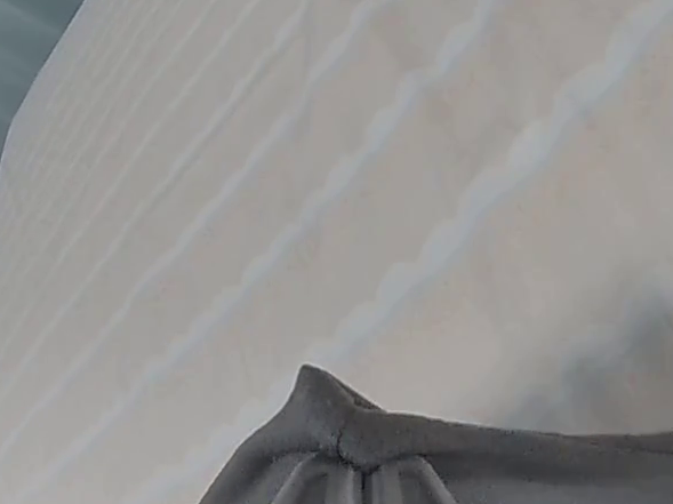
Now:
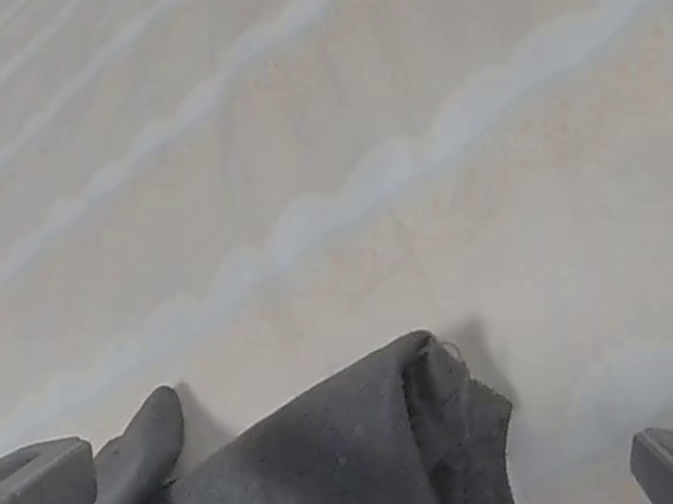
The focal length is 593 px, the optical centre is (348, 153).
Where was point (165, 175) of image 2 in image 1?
[429, 315]
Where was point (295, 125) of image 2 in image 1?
[555, 261]
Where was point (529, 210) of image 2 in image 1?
out of view
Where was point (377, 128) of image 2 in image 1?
[637, 260]
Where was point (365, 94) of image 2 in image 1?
[617, 229]
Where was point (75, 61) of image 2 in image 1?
[287, 205]
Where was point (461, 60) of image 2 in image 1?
out of view
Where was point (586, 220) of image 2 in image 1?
out of view
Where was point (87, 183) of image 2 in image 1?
[342, 325]
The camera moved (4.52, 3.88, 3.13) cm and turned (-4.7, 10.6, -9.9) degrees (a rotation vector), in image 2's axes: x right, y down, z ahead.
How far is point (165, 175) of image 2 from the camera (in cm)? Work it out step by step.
In image 1: (429, 315)
Lens distortion: small
Without the rotation = (429, 315) rotated by (4.7, -10.6, 9.9) degrees = (295, 265)
Shift in x = 295 - 165 = 130 px
Pixels from centre = 295 - 348 = -53 px
Depth = (focal length * move right - pixels from centre * move ahead) / shift = (593 * 4.52 - (-53) * 3.13) / 130 = (2680.36 - (-165.89)) / 130 = 2846.25 / 130 = 21.9 cm
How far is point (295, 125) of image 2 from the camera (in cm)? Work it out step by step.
In image 1: (555, 261)
Lens distortion: too large to triangulate
Depth ≈ 18.4 cm
